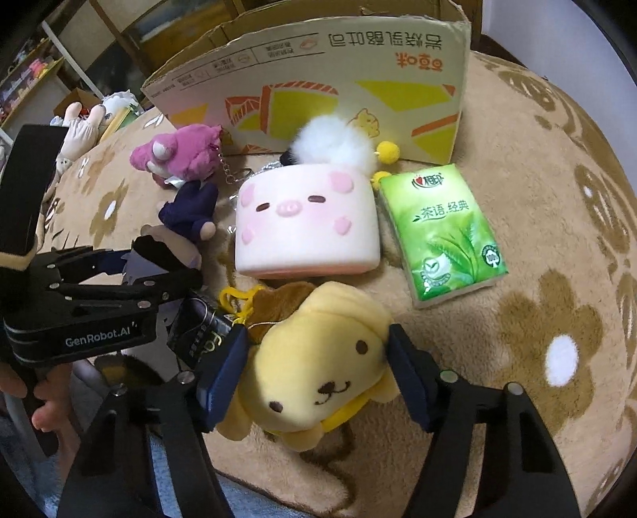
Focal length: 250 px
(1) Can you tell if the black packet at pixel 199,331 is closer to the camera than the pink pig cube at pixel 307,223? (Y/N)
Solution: N.
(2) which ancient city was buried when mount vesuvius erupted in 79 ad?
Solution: pompeii was buried by that eruption, along with nearby towns like herculaneum.
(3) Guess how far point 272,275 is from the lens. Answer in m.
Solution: 0.124 m.
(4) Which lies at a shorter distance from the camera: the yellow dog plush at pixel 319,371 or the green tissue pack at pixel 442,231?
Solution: The yellow dog plush.
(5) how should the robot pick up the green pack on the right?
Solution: gently by its sides, without crushing it
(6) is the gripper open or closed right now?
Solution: open, with its jaws apart
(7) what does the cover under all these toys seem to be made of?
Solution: it looks like a soft, fuzzy fleece or plush fabric.
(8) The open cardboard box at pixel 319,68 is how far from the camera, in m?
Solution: 0.106 m.
